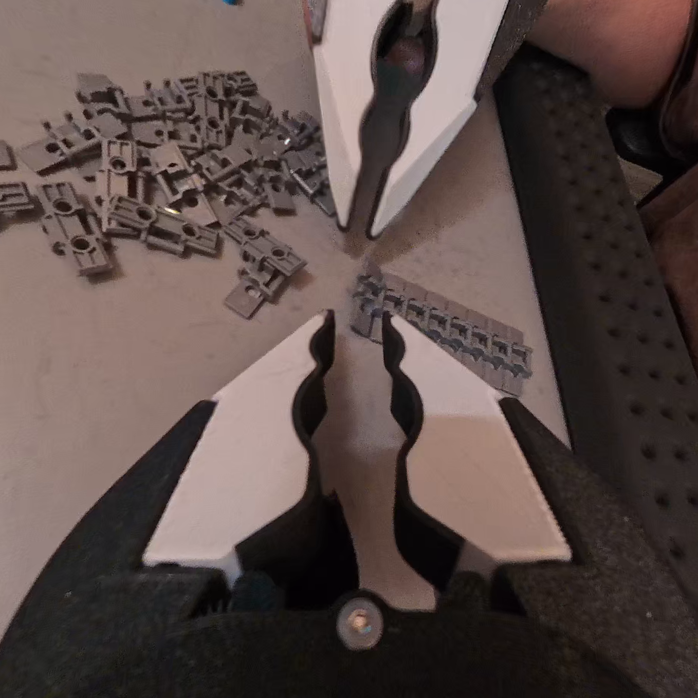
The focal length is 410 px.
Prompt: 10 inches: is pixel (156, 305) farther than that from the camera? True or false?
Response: False

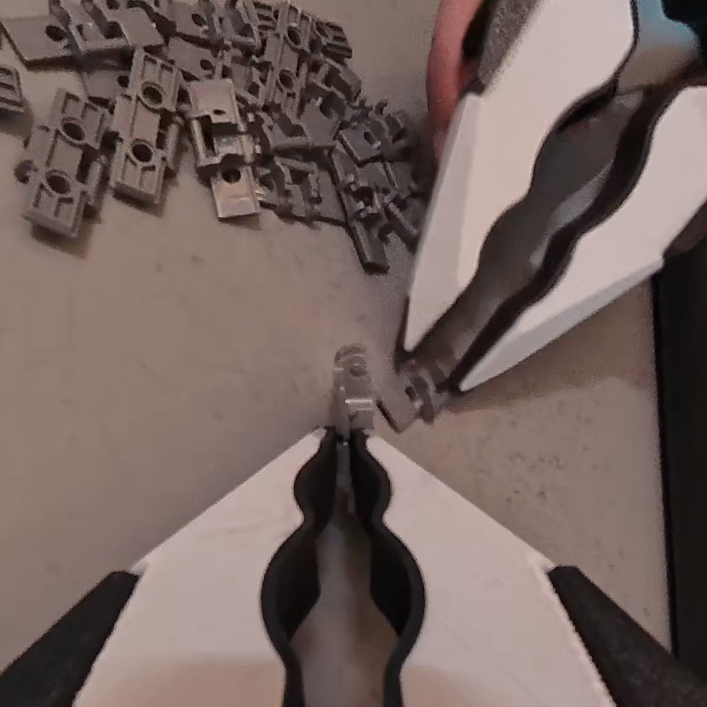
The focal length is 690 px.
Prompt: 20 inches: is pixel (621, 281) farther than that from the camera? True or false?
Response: False

